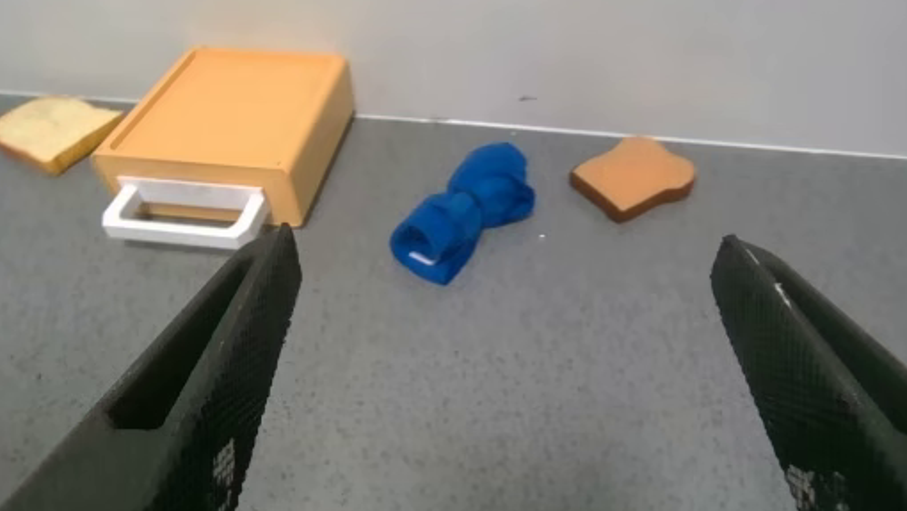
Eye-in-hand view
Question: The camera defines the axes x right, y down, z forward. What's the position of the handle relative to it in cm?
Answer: (-21.4, -5.9, 38.6)

